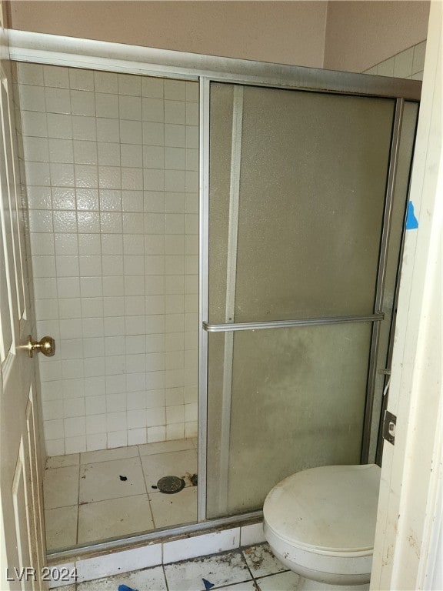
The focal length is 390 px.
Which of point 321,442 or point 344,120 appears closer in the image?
point 344,120

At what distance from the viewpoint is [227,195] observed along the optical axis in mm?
1331

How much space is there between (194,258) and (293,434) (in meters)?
1.09

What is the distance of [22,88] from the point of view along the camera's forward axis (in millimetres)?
1798

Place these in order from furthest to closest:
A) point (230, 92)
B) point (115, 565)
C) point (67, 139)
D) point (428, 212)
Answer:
1. point (67, 139)
2. point (115, 565)
3. point (230, 92)
4. point (428, 212)

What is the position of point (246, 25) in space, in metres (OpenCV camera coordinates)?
(0.13, -1.36, 1.97)

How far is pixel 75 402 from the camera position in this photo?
217 centimetres

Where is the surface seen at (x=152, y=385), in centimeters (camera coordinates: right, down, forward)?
(-40, 53, 230)

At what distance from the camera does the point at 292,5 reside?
2018 mm

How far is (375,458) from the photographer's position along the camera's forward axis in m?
1.75

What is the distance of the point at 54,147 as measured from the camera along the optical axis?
1.90 meters

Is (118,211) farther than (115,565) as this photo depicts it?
Yes

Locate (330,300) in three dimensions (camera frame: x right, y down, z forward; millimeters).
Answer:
(429, 20, 1543)

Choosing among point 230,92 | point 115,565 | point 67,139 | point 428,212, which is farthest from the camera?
point 67,139

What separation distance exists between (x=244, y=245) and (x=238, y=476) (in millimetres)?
930

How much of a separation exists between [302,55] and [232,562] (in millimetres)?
2443

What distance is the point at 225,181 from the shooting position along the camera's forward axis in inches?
51.9

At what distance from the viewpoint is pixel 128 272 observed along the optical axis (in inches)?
83.7

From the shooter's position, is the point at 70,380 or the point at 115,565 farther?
the point at 70,380

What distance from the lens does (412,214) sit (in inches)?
24.5

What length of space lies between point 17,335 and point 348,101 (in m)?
1.32

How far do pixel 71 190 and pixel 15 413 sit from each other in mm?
1458

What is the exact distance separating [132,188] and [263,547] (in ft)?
5.87
